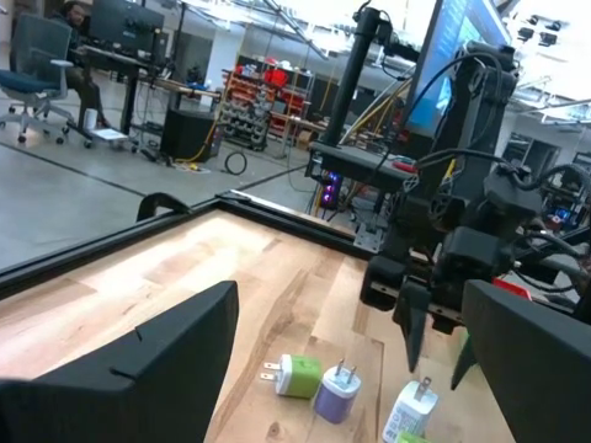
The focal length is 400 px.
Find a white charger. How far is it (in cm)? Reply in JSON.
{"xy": [416, 401], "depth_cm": 32.4}
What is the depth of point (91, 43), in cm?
361.1
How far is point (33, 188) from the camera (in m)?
2.701
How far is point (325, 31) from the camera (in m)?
4.385
